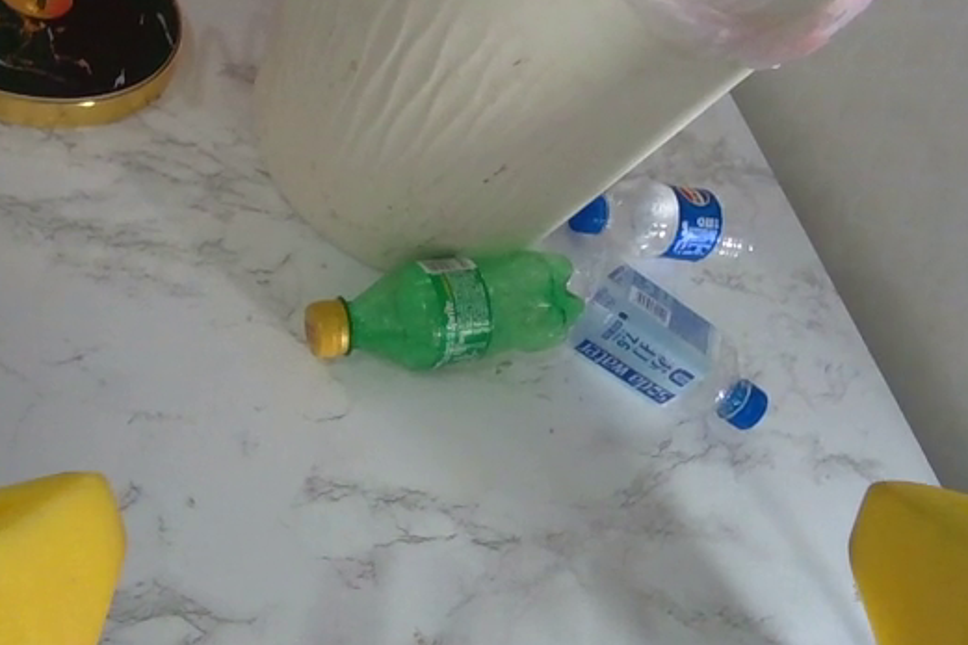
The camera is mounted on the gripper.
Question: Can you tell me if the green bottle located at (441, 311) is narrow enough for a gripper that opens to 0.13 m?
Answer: yes

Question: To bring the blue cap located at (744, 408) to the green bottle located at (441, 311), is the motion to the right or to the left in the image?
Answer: left

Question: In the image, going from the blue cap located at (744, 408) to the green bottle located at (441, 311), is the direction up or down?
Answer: up

